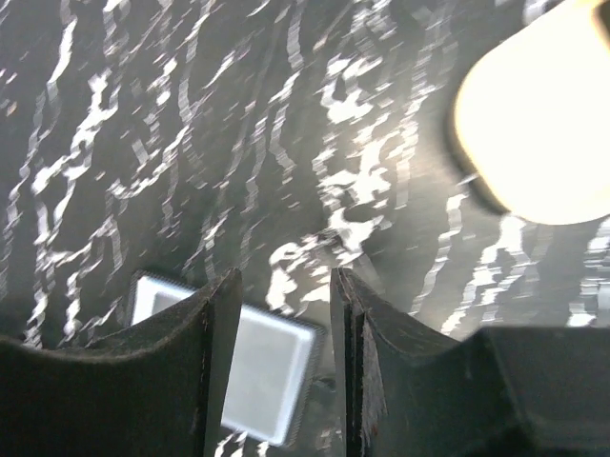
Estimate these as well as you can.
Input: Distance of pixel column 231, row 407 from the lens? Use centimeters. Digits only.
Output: 28
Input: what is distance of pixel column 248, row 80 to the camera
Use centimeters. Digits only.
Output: 26
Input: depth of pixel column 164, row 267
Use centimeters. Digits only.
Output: 29
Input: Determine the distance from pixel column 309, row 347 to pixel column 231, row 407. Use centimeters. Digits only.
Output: 8
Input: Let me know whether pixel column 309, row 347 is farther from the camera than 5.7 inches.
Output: yes
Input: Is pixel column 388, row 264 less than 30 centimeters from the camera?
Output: yes
